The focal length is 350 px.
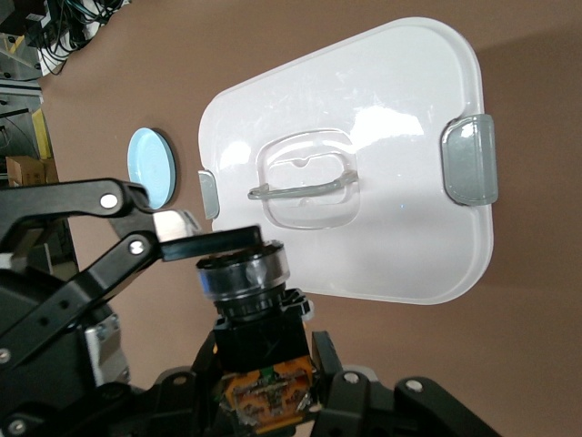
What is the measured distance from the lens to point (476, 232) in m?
0.268

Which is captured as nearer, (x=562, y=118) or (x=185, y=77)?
(x=562, y=118)

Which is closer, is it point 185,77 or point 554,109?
point 554,109

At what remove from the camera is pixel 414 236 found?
0.299 meters

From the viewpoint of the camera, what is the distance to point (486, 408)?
0.437 meters

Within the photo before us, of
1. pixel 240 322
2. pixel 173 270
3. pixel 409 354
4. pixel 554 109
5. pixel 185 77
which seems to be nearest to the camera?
pixel 240 322

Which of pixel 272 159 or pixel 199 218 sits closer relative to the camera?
pixel 272 159

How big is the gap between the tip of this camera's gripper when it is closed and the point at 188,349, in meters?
0.787

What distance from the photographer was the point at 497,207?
15.38 inches

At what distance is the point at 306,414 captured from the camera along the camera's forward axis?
0.410ft

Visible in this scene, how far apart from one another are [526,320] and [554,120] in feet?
0.708

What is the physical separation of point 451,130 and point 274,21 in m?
0.393

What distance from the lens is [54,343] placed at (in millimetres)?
124

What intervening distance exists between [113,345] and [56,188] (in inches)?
2.57

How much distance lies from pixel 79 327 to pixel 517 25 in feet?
1.460

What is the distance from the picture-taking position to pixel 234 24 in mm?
591

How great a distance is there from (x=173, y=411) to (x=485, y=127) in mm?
263

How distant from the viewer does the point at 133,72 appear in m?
0.815

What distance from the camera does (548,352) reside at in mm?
384

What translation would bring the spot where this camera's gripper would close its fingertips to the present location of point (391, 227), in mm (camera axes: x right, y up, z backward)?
(98, 53, -147)

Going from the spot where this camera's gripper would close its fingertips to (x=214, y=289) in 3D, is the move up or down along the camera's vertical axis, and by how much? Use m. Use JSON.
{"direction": "up", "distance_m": 0.036}

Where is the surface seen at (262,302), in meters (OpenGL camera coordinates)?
(-0.011, -0.029, -0.122)

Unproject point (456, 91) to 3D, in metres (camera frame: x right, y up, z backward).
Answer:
(0.121, 0.095, -0.259)

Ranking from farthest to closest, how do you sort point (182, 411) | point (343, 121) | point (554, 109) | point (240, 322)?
point (554, 109), point (343, 121), point (240, 322), point (182, 411)

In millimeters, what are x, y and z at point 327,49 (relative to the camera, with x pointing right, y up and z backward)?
(32, 156, -321)

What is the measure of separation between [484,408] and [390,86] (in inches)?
16.18

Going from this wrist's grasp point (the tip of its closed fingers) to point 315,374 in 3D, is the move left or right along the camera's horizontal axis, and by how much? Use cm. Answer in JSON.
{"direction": "right", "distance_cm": 1.9}
